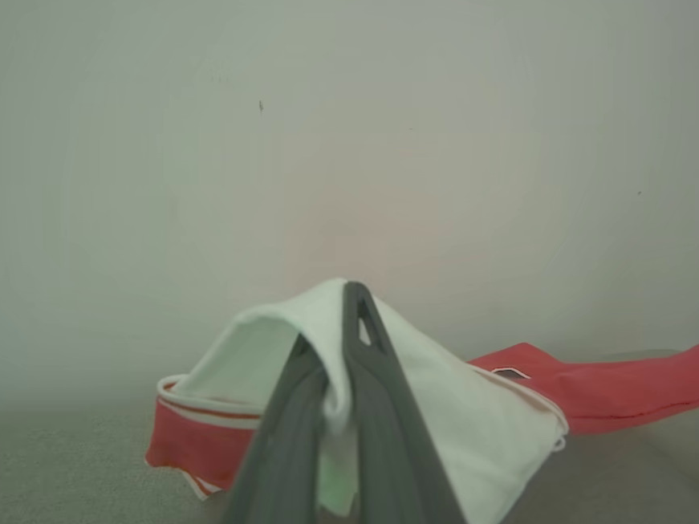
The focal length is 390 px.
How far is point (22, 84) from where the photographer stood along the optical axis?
0.314 m

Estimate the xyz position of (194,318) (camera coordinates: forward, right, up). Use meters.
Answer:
(0.426, -0.173, -0.065)

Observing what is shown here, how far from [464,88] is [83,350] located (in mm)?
505

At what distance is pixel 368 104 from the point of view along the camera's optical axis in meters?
0.414

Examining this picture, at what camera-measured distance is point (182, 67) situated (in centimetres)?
35.0

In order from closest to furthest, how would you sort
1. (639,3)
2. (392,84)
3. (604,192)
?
(392,84) → (639,3) → (604,192)

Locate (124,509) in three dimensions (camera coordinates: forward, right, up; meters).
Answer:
(0.225, -0.142, -0.156)

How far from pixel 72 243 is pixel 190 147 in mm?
147

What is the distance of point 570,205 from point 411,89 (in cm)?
29.0

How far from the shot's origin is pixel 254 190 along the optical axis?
40.3cm

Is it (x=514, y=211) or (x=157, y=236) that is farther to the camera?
(x=514, y=211)

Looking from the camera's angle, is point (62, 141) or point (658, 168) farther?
point (658, 168)

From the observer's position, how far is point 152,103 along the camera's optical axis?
1.150ft

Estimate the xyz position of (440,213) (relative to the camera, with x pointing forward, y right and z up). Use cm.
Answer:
(48.5, 11.2, 5.8)

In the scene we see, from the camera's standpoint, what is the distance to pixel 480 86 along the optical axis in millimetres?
449

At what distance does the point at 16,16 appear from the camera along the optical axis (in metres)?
0.299

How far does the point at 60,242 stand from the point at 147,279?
0.277 ft

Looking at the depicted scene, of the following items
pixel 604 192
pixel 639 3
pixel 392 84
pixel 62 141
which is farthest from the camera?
pixel 604 192

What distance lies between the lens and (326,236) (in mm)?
446

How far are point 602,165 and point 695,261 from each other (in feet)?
0.983

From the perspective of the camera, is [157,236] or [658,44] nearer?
[157,236]

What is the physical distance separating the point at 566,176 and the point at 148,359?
573 millimetres

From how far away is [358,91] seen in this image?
0.407 meters
